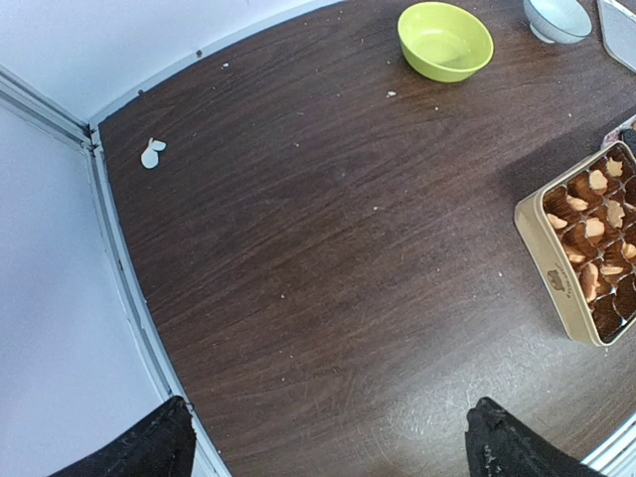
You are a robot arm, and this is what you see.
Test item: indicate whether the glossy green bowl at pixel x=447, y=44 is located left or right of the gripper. right
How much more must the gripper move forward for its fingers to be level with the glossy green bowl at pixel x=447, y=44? 365 mm
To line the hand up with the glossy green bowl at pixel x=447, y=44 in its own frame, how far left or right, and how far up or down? right: 148 mm; up: 178 mm
